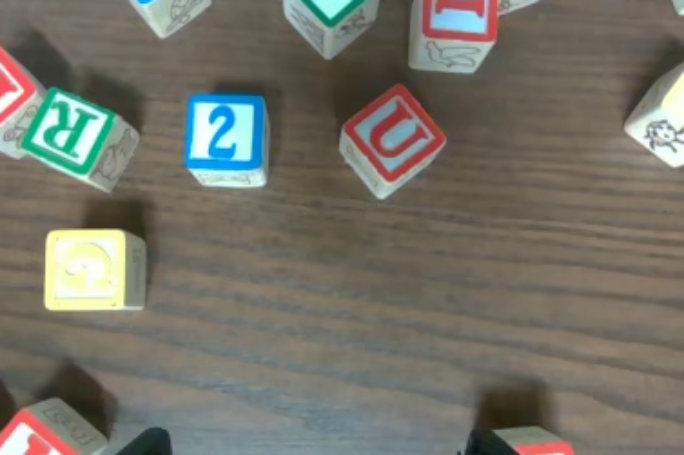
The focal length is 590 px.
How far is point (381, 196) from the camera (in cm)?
25.0
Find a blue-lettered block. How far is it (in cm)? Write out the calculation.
Pixel: (227, 125)
Edge pixels: (187, 140), (267, 140)
Size in pixels = 267 − 187 = 80 px
Actual size ≈ 3.1 cm
Distance from the camera = focal length × actual size / size in pixels = 590 × 3.1 / 80 = 22.9 cm
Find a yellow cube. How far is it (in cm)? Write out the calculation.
Pixel: (95, 258)
Edge pixels: (96, 231), (96, 309)
Size in pixels = 309 − 231 = 78 px
Actual size ≈ 2.9 cm
Distance from the camera = focal length × actual size / size in pixels = 590 × 2.9 / 78 = 21.9 cm
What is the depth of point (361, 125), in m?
0.228
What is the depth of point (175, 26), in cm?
25.9
